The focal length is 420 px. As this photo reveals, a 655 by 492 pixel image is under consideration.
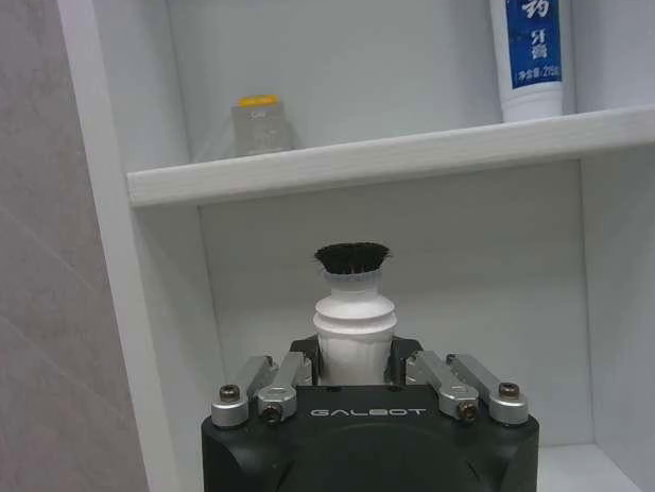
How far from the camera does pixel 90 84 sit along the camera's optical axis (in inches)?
7.59

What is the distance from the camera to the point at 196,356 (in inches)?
10.03

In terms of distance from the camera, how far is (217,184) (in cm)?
21.0

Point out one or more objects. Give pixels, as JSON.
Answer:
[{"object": "black cap", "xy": [352, 258]}]

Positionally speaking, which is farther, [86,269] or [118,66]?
[86,269]

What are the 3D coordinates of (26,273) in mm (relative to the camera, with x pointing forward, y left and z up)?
(307, 222, -20)

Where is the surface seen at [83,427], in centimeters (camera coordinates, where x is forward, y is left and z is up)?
(31.6, 18.6, -13.8)

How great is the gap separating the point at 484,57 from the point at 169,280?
22.7 cm

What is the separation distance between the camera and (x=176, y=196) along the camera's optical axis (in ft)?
0.683

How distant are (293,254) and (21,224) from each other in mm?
200

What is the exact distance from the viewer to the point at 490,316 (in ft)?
0.949

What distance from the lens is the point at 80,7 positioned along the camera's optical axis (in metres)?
0.191

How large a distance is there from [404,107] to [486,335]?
16.4 centimetres

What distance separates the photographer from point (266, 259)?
0.292m

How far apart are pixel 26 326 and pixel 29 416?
70 mm

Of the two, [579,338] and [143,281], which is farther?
[579,338]

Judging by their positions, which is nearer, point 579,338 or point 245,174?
point 245,174

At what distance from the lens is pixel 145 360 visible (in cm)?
20.6
